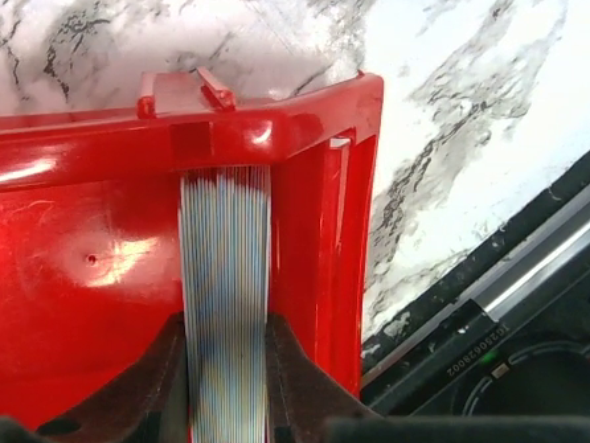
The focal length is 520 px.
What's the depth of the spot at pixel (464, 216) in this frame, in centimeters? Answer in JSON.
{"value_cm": 21.0}
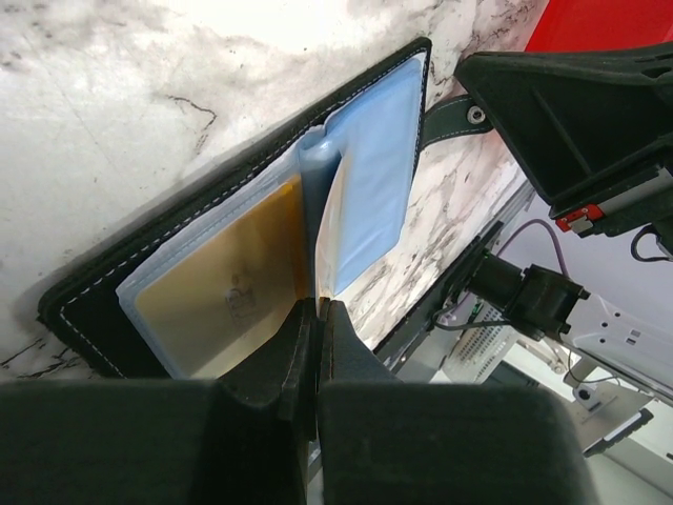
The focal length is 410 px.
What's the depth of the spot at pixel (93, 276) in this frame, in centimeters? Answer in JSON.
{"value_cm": 8.9}
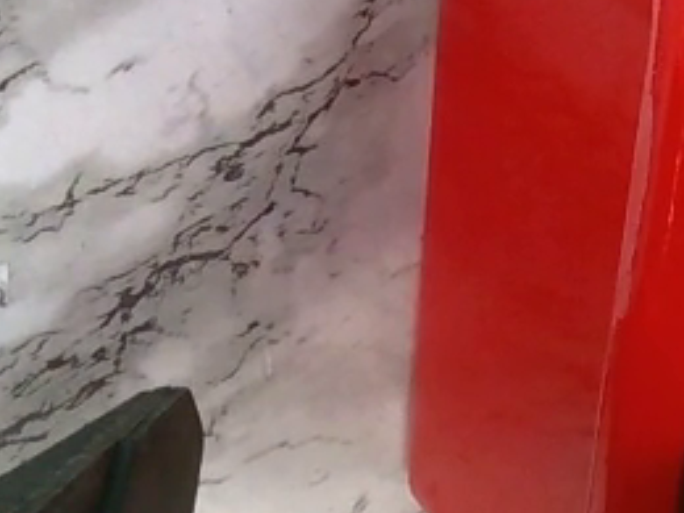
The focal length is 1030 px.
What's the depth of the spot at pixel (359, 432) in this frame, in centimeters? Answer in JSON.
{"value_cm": 19.3}
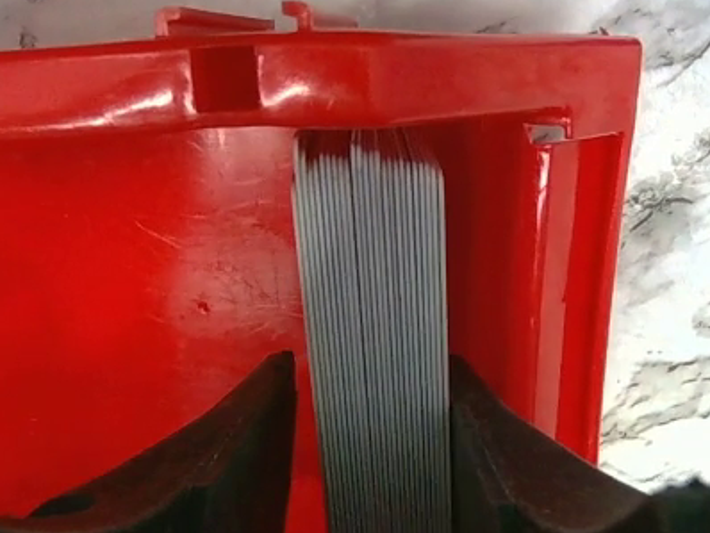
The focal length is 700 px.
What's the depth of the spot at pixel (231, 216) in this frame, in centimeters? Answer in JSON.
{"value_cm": 16.2}
